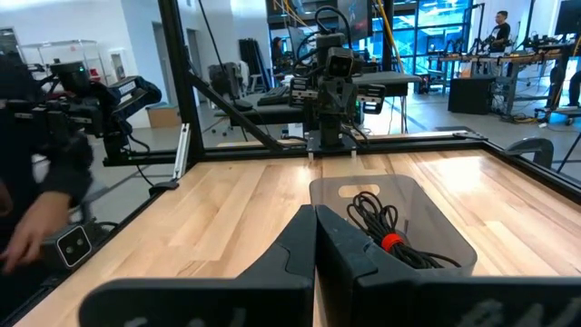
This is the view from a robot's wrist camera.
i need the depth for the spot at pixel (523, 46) 153.4 inches
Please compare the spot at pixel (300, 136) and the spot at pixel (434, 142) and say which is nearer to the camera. the spot at pixel (434, 142)
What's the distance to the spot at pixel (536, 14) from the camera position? 150.1 inches
